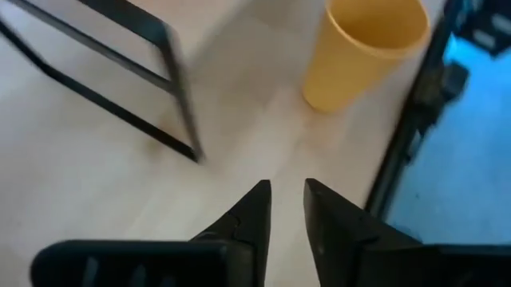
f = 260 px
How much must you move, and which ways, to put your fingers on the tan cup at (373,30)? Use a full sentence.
The gripper-frame move from the fingertips to the tan cup at (373,30) is 101 millimetres right, 76 millimetres up and 176 millimetres forward.

